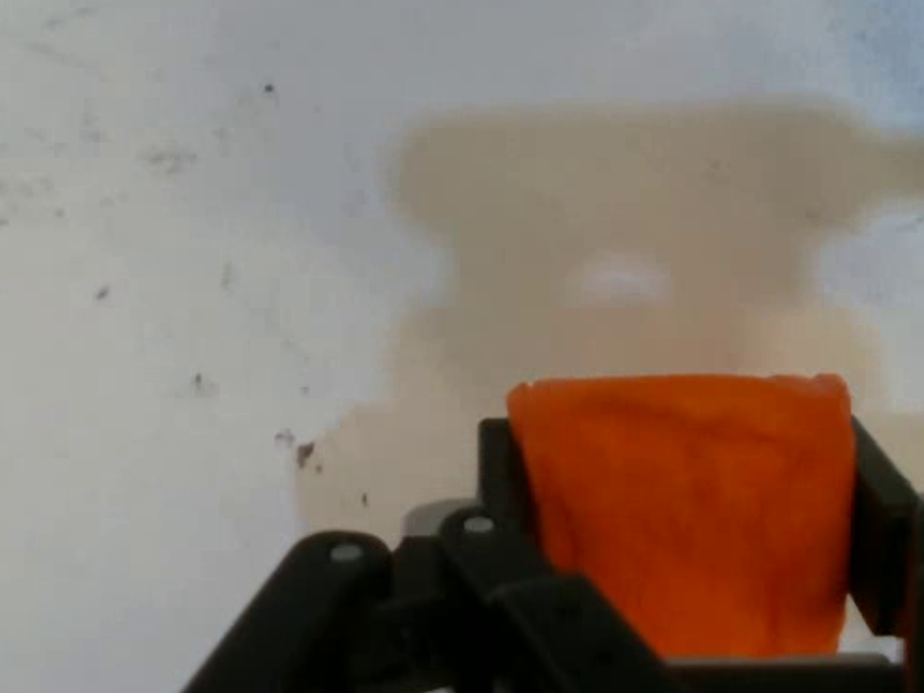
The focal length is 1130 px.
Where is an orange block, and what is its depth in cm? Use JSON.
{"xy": [684, 508], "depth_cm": 16.0}
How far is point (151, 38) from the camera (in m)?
0.26
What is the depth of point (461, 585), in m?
0.13
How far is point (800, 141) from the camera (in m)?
0.23
